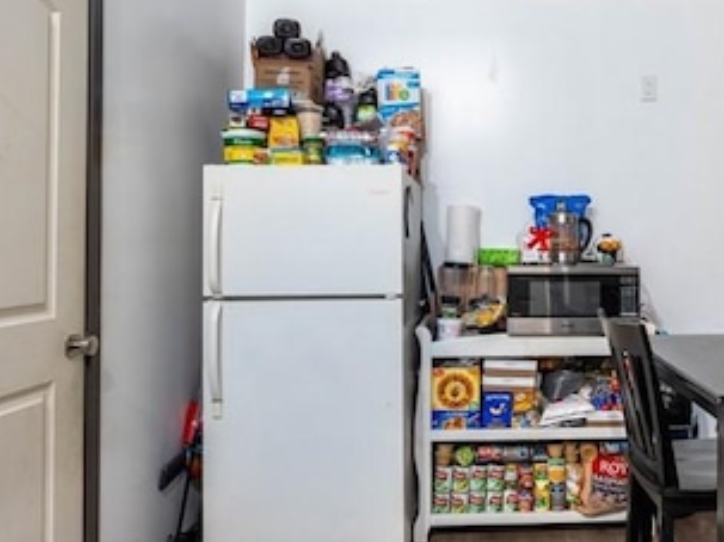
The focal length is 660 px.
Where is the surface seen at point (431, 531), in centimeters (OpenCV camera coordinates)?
(30, 105, 275)

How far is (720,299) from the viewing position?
2.97 m

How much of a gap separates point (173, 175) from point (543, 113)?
167 cm

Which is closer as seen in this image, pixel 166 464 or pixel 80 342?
pixel 80 342

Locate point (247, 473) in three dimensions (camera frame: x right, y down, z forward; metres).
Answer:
(-0.37, 0.72, 2.56)

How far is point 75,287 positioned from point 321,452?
0.97 metres

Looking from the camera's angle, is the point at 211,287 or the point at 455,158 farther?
the point at 455,158

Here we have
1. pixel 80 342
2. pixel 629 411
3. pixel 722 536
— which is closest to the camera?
pixel 722 536

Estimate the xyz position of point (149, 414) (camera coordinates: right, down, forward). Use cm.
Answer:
(-69, 48, 255)

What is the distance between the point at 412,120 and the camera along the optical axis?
9.89ft

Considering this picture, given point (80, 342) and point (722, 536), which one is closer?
point (722, 536)

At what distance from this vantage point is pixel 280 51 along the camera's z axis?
298 centimetres

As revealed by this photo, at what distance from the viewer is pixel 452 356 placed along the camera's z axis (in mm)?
2690

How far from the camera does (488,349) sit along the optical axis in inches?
104

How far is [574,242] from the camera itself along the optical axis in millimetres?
2889

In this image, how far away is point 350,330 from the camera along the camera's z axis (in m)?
2.48

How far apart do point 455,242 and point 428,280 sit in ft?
0.73

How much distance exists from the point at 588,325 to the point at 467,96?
1295 millimetres

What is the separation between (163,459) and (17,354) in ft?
2.86

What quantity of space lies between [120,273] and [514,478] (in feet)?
5.38

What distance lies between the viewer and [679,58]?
298 centimetres

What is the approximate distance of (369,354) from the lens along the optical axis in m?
2.47

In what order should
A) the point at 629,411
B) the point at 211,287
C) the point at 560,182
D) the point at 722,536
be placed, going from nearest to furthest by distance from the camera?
the point at 722,536
the point at 629,411
the point at 211,287
the point at 560,182
